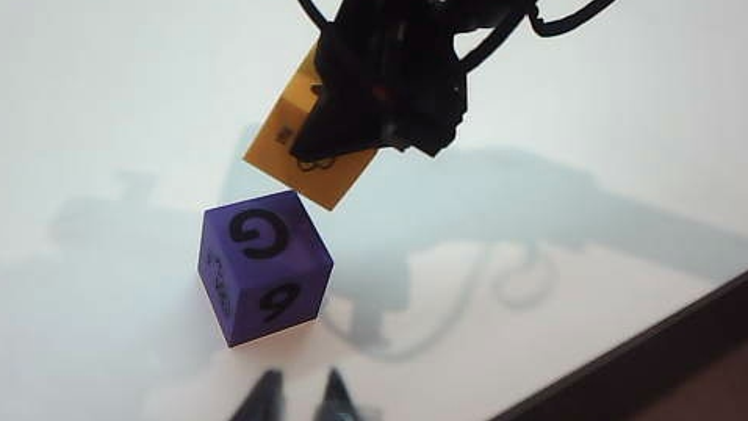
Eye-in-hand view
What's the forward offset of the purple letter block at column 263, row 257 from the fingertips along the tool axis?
20.1 centimeters
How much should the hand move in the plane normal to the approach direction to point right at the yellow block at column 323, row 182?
left by 1.7 centimeters and down by 11.1 centimeters
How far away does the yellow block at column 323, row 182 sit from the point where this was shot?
33.5 centimeters
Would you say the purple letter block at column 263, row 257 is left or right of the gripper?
left
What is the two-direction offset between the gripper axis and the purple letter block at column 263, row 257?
left by 4.6 centimeters and down by 14.7 centimeters
